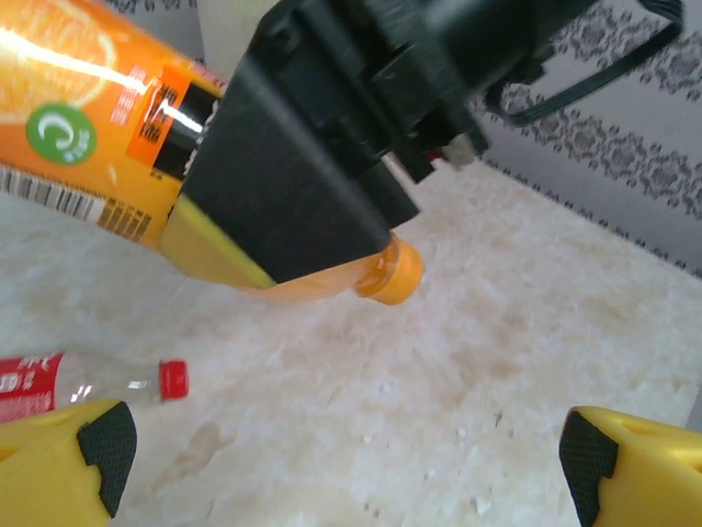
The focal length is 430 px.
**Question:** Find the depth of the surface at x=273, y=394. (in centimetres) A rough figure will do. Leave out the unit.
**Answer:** 37

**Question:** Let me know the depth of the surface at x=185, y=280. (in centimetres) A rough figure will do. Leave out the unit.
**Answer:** 44

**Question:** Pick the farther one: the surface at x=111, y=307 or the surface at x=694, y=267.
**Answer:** surface at x=694, y=267

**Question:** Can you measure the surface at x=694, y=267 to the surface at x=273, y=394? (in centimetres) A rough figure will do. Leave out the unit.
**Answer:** 64

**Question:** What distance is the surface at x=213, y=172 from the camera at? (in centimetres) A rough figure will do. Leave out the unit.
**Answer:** 11

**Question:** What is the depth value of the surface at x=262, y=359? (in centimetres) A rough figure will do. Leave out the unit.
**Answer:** 39

